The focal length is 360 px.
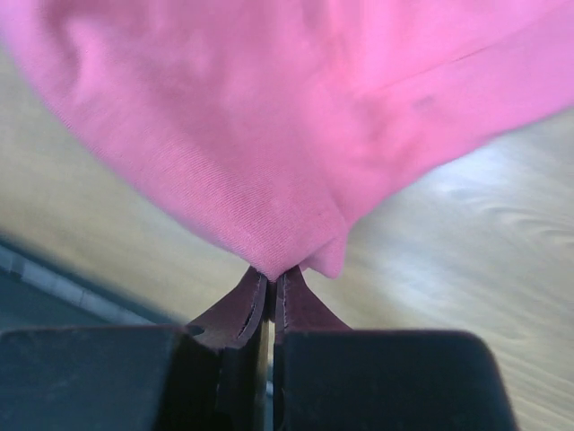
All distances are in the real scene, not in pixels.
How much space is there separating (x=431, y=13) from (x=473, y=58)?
1.59 inches

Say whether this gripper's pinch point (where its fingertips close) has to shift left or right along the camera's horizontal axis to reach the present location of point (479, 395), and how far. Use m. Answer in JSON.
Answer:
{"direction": "right", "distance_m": 0.021}

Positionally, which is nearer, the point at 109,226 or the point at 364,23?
the point at 364,23

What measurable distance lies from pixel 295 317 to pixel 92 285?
27.5 cm

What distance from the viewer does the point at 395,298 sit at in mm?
273

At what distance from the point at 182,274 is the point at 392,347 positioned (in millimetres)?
275

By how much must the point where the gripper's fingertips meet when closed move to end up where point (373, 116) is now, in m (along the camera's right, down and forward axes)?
(0.063, -0.089, 0.092)

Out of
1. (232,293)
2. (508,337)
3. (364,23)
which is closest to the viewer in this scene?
(232,293)

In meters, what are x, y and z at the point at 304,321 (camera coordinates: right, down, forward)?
(0.004, 0.023, 0.080)

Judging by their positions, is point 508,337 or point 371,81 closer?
point 371,81

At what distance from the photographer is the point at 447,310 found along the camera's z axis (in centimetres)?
27.1

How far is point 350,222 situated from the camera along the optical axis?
0.809 feet

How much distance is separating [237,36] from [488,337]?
28.8cm

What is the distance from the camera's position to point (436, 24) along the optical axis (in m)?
0.23

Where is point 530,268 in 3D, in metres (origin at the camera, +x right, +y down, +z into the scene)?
(0.179, 0.037, 0.259)

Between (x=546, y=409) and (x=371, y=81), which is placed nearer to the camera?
(x=371, y=81)

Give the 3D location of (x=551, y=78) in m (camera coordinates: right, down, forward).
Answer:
(0.172, -0.091, 0.230)

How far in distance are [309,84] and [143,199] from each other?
0.508 ft

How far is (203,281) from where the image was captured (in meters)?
0.29

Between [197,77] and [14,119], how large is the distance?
16.8cm

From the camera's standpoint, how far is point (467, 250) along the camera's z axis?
10.29 inches

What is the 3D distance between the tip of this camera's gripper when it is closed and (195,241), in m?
0.15

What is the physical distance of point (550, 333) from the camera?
26.6 cm

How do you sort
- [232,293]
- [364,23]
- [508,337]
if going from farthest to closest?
1. [508,337]
2. [364,23]
3. [232,293]

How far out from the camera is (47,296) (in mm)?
304

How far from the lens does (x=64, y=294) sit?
0.992 ft

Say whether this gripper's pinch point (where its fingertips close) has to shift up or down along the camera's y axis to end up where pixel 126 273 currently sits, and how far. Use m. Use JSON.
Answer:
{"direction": "down", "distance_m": 0.027}
